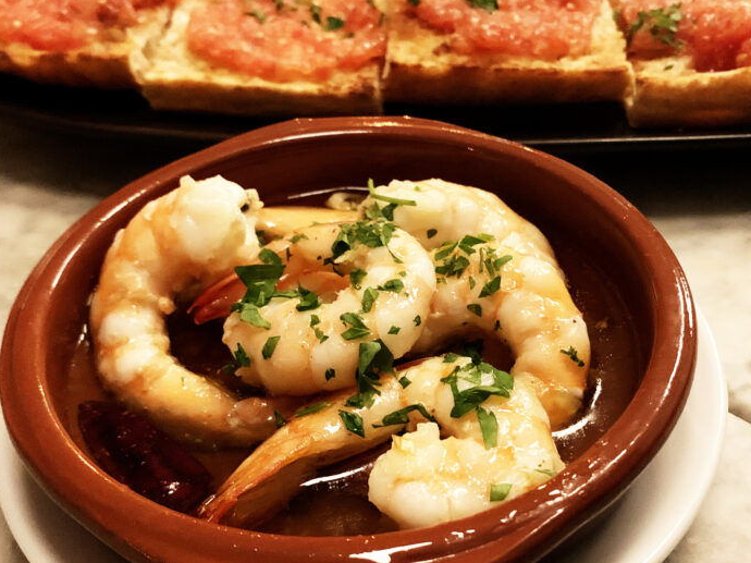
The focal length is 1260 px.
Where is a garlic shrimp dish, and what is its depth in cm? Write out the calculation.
Pixel: (346, 354)
Edges: (75, 364), (637, 354)
Span in pixels = √((637 - 75)² + (364 - 354)²) = 562 px
True span ≈ 12.0 cm
Distance = focal length × true span / span in pixels = 1260 × 12.0 / 562 = 26.9 cm
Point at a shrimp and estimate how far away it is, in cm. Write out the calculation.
Pixel: (413, 463)
Edges: (198, 510), (546, 419)
Span in pixels = √((546 - 198)² + (510 - 419)²) = 360 px
True span ≈ 7.1 cm
Distance = focal length × true span / span in pixels = 1260 × 7.1 / 360 = 24.9 cm
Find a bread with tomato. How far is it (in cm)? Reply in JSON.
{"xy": [748, 52], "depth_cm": 38.9}
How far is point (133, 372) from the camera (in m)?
0.271
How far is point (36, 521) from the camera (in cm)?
25.9
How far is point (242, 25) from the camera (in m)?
0.421
